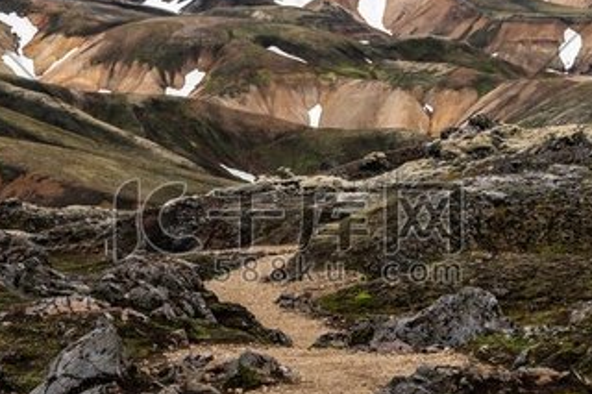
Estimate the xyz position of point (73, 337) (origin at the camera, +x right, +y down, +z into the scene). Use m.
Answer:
(-9.08, 5.74, 42.36)

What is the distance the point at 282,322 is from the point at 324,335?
25.3 feet

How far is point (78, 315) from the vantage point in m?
45.1

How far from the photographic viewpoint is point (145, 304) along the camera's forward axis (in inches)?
1844

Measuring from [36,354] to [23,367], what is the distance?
134cm

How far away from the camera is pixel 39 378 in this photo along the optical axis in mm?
36902

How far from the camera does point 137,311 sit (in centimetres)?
4492

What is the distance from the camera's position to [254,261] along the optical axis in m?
77.2

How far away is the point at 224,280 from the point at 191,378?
126 feet

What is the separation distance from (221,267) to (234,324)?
95.9 feet

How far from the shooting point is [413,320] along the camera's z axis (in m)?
41.9

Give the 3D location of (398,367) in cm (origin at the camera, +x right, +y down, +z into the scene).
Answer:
(359, 596, 3648)

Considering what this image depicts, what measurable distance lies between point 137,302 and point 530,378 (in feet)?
75.0

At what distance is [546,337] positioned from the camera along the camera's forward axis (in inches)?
1470

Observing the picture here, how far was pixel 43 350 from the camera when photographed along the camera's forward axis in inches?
1601

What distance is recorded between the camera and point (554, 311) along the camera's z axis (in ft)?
151

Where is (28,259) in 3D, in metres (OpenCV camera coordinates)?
(-14.79, 3.49, 57.62)

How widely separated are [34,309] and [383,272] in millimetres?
24332
